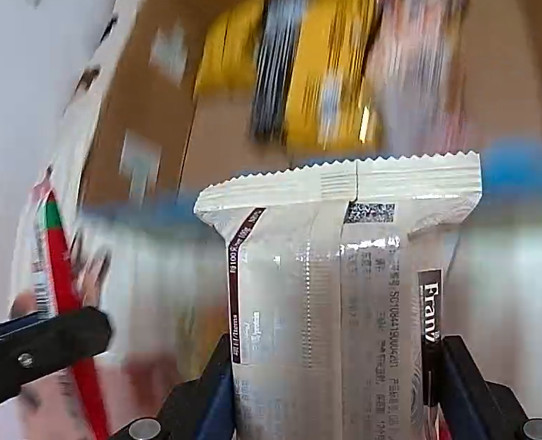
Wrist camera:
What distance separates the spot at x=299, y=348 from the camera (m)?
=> About 0.10 m.
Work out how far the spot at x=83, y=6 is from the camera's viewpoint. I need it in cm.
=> I'd estimate 127 cm.
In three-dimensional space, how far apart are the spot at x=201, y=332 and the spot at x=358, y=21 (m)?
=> About 0.29 m.
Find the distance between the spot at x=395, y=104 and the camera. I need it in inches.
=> The spot at x=395, y=104 sits about 10 in away.
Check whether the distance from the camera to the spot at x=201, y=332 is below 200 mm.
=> No
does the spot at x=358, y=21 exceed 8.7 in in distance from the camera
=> Yes
